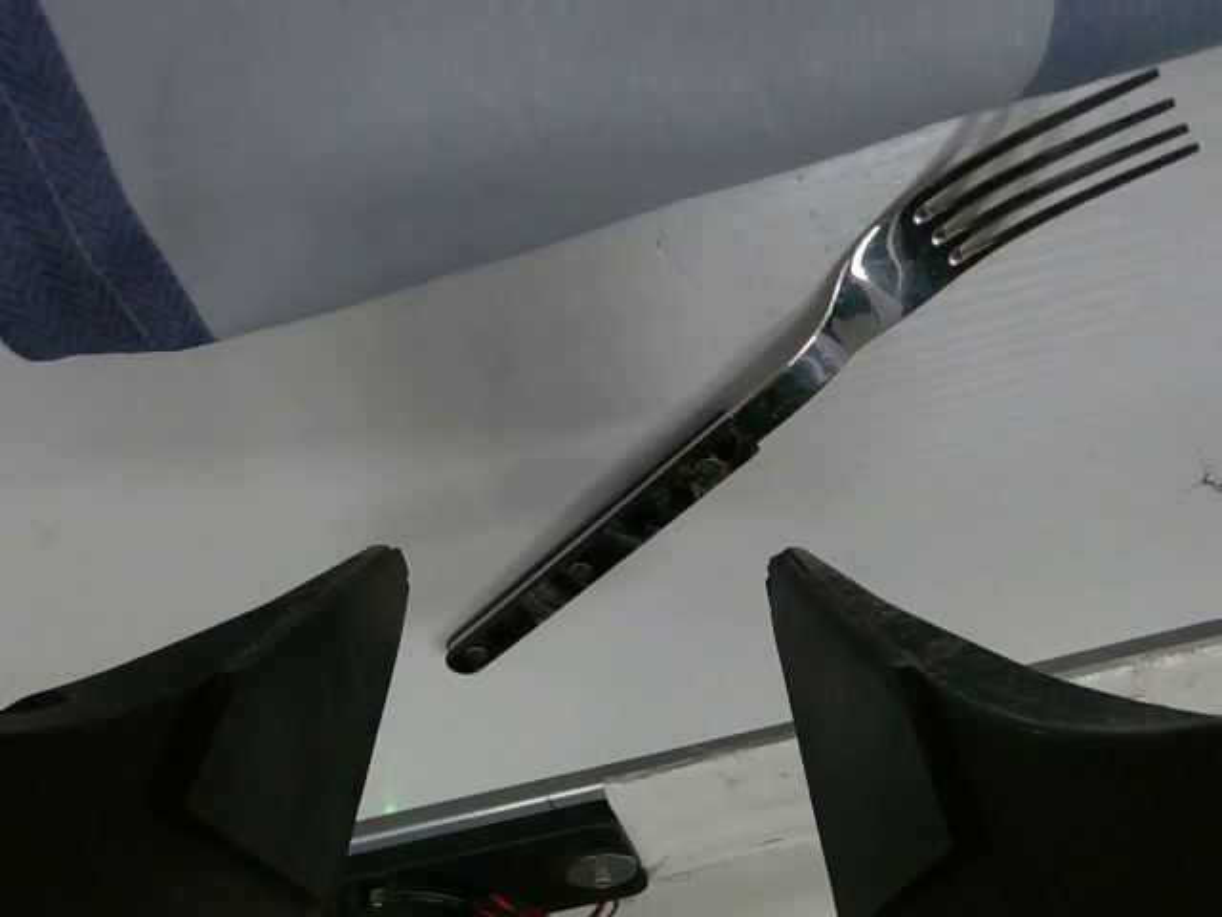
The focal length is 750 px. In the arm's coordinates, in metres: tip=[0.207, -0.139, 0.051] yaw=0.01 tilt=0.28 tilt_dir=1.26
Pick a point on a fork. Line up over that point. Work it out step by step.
Fork: pixel (948, 224)
Going straight down, the gripper lands at: (577, 438)
Error right in the image ≈ 0.079 m
Error up in the image ≈ 0.051 m
Image right, in the arm's axes = (cos(yaw), sin(yaw)) = (cos(0.01), sin(0.01)) = (1.000, 0.010)
Image up, in the arm's axes = (-sin(yaw), cos(yaw)) = (-0.010, 1.000)
Move = error right × image right + error up × image up = 0.079 × (1.000, 0.010) + 0.051 × (-0.010, 1.000) = (0.078, 0.052) m
New position = tip + move = (0.207, -0.139) + (0.078, 0.052) = (0.285, -0.087) m
Length of the move = √(0.078² + 0.052²) = 0.094 m
Lined up already (within 0.02 m)? 0.094 ≥ 0.02, so no
